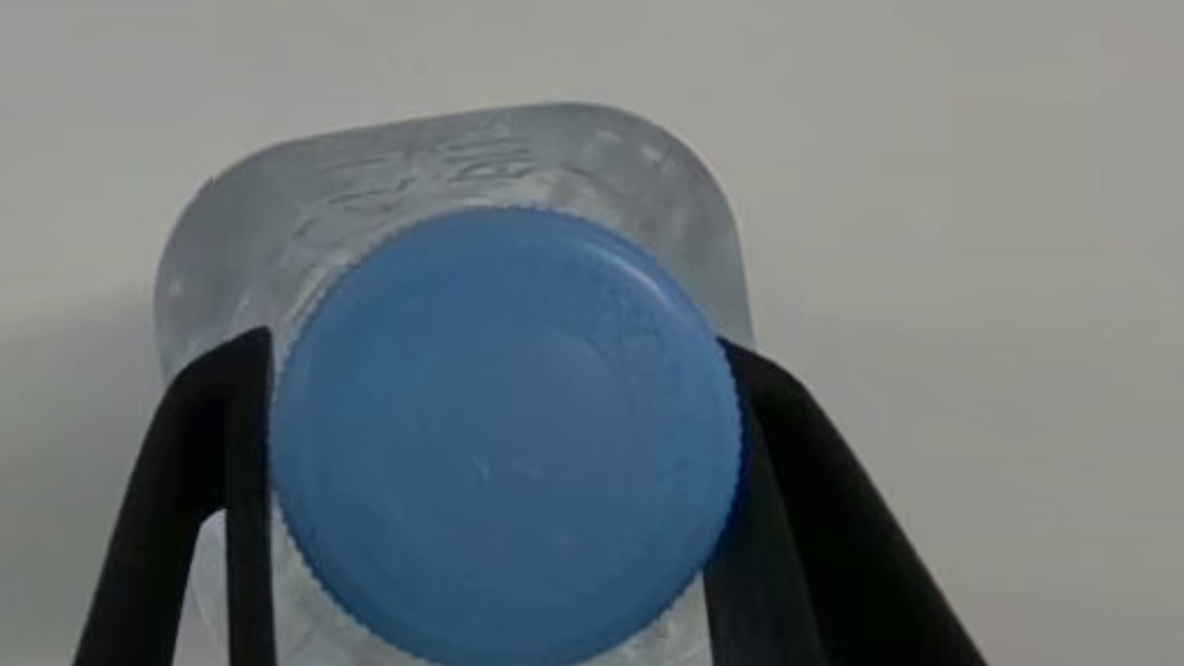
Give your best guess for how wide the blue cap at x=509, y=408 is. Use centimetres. around 2.9cm
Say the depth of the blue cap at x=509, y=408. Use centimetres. around 9.3cm
